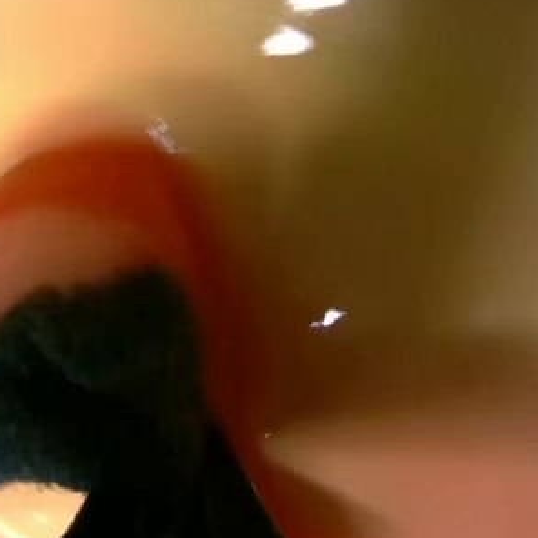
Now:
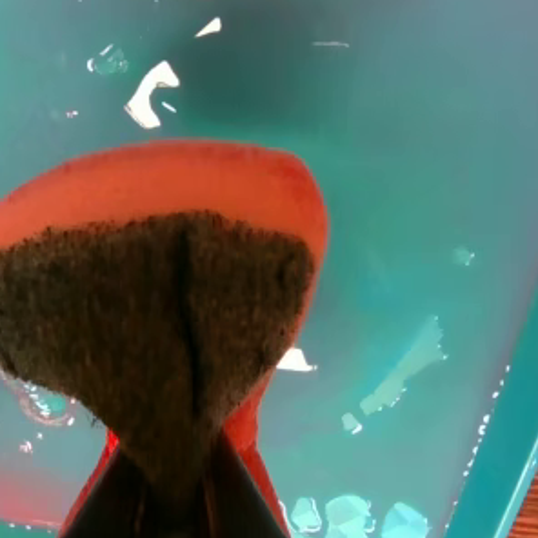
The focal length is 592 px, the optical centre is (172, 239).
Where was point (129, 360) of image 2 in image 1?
moved
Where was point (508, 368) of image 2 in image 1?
out of view
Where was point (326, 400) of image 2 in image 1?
out of view
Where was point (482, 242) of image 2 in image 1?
out of view
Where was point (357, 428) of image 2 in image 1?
out of view
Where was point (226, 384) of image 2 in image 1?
moved
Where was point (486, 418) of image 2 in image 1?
out of view
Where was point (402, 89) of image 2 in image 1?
out of view
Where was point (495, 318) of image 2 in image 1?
out of view
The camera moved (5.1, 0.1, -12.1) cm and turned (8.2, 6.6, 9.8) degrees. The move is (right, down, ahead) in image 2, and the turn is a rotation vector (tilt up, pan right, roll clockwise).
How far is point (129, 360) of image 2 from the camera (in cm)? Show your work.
Match in image 1: it moved, so can't triangulate
Estimated depth ≈ 7.7 cm
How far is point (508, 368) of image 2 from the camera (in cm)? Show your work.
Match in image 1: out of view, so can't triangulate
Estimated depth ≈ 19.4 cm
